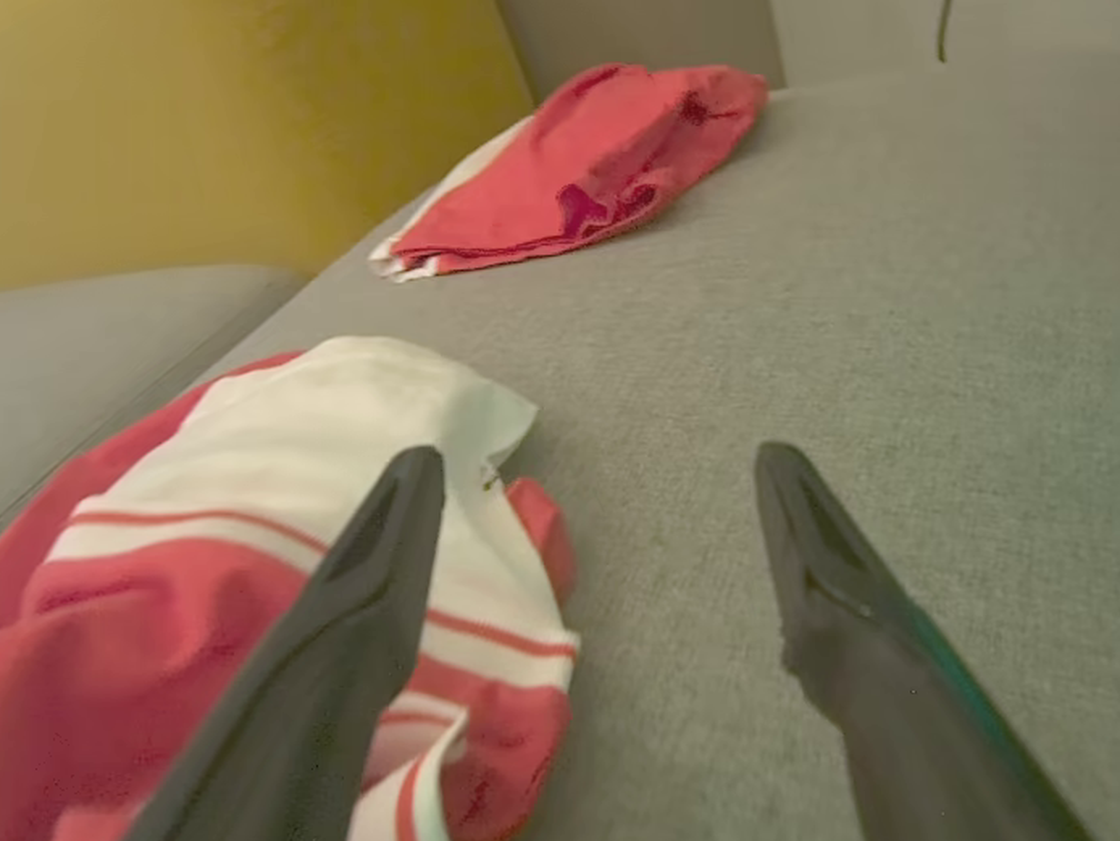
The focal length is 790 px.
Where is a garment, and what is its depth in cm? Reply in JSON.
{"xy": [576, 175], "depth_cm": 34.1}
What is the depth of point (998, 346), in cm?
23.5
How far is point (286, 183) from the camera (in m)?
0.662
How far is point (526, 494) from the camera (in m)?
0.200
